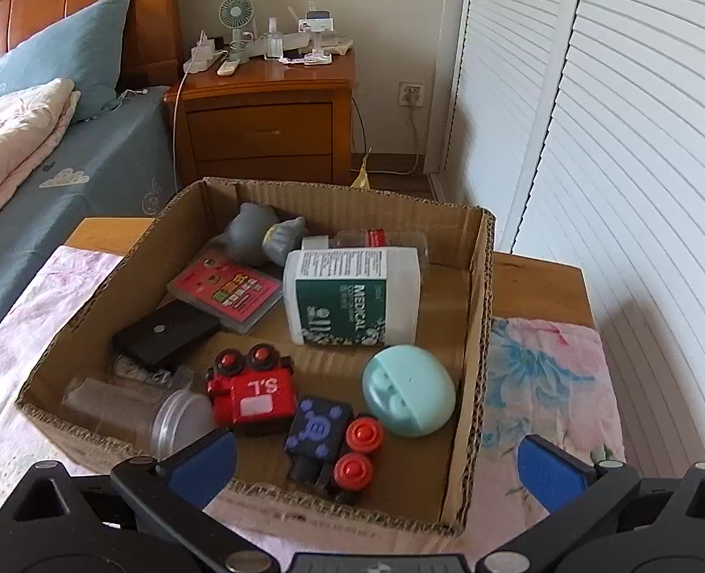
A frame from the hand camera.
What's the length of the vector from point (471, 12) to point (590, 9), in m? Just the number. 0.762
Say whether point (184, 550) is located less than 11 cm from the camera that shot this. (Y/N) Y
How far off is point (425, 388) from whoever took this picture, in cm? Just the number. 24.2
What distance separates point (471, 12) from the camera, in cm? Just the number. 106.2
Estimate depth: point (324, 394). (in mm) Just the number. 268
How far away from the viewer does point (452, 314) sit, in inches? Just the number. 12.7
